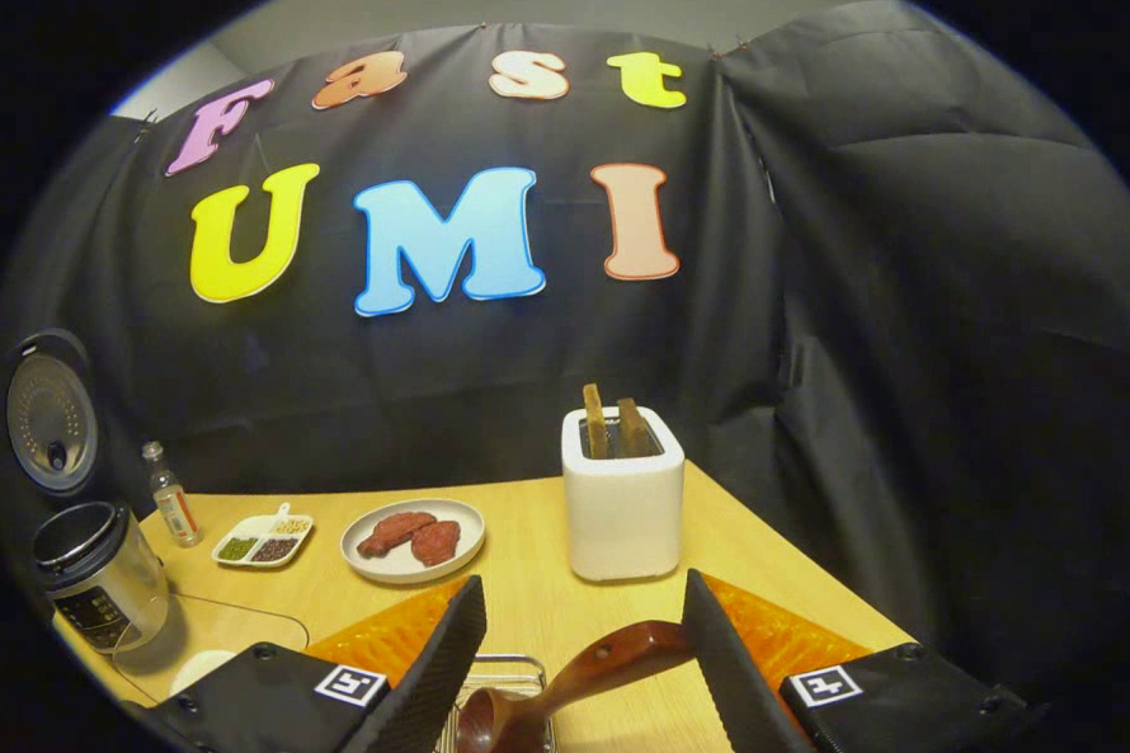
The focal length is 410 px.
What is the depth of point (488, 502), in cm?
62.7
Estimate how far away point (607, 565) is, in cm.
41.3
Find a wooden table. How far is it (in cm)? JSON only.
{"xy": [751, 559], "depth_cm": 43.9}
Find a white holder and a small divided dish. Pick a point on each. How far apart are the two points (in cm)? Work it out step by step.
White holder: at (624, 503), depth ≈ 38.6 cm
Small divided dish: at (264, 541), depth ≈ 45.8 cm
Difference in the image plane ≈ 55.2 cm
Depth difference = 45.8 - 38.6 = 7.2 cm
Total distance = √(difference in the image plane² + depth difference²) = √(55.2² + 7.2²) = 55.7 cm
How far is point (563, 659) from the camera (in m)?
0.31
